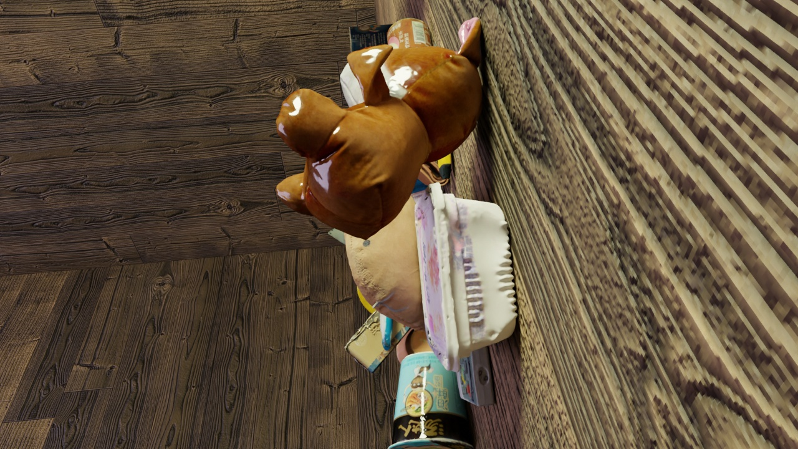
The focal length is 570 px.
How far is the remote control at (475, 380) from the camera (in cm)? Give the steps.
Opposite edges: (474, 350), (481, 406)
True size across the line of sight ≈ 5.9 cm
Size in the image = √((481 − 474)² + (406 − 350)²) = 56 px
Distance from the camera = focal length × true size ÷ size in the image = 570 × 5.9 ÷ 56 = 60.1 cm
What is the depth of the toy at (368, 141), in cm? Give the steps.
Opposite edges: (475, 18), (300, 213)
True size across the line of sight ≈ 20.4 cm
Size in the image = √((475 − 300)² + (213 − 18)²) = 262 px
Distance from the camera = focal length × true size ÷ size in the image = 570 × 20.4 ÷ 262 = 44.4 cm
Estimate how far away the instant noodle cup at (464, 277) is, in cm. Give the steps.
Opposite edges: (437, 184), (455, 372)
True size across the line of sight ≈ 15.7 cm
Size in the image = √((455 − 437)² + (372 − 184)²) = 189 px
Distance from the camera = focal length × true size ÷ size in the image = 570 × 15.7 ÷ 189 = 47.3 cm
